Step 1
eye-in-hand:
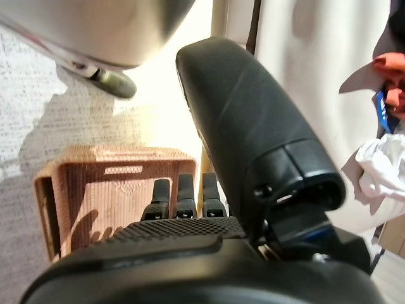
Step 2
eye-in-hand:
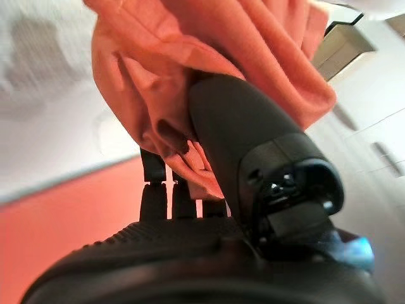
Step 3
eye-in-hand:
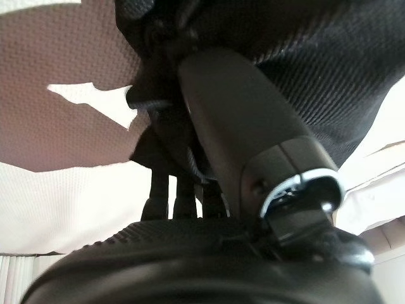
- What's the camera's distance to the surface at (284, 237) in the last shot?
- 5 cm
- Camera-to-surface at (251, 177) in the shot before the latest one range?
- 5 cm
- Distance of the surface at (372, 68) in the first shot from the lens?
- 37 cm
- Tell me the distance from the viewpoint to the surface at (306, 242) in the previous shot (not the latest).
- 5 cm
